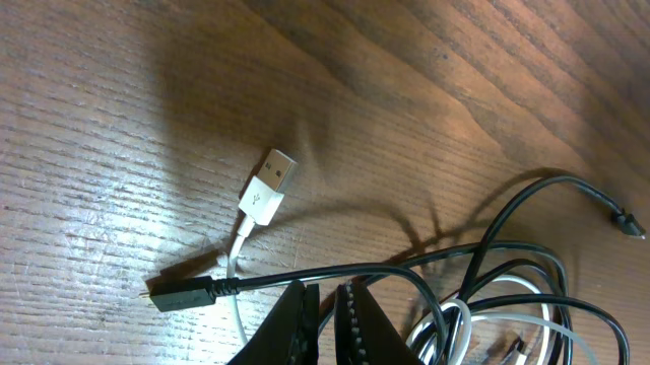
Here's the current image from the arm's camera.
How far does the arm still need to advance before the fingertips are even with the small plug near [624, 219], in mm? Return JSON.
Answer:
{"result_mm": 99}
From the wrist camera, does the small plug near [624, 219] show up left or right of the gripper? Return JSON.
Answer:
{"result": "right"}
